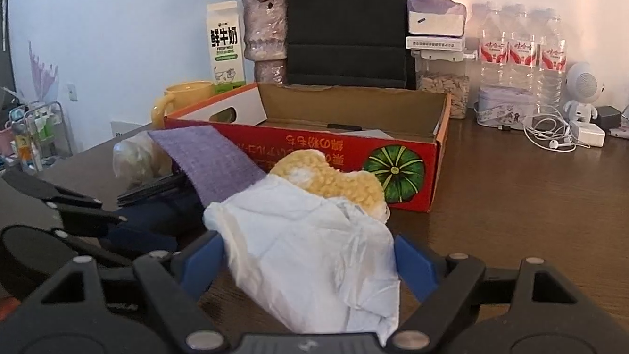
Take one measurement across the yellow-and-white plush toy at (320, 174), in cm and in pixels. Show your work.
Real size ≈ 9.2 cm
Opposite edges: (282, 158), (385, 202)
Size in the image = √((385 − 282)² + (202 − 158)²) = 112 px
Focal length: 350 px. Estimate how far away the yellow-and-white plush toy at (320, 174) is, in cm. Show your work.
Depth = focal length × real size ÷ size in the image = 350 × 9.2 ÷ 112 = 28.7 cm
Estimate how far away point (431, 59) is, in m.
0.584
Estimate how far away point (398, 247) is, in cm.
12.7
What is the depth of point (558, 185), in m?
0.351
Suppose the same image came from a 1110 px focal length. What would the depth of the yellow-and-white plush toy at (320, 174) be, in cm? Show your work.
Depth = focal length × real size ÷ size in the image = 1110 × 9.2 ÷ 112 = 91.2 cm
